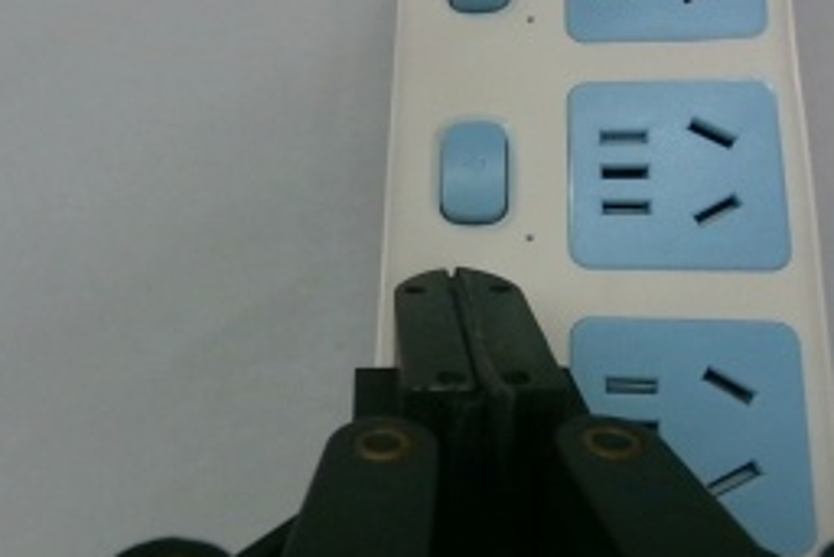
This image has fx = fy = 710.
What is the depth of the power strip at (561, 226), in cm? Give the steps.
True size ~ 6.9 cm
Edge pixels: (386, 226), (816, 226)
Apparent size = 816 - 386 = 430 px
Distance from the camera = focal length * true size / apparent size = 710 * 6.9 / 430 = 11.4 cm
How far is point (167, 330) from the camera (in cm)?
15.4
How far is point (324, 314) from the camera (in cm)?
15.0
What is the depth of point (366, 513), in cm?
6.1
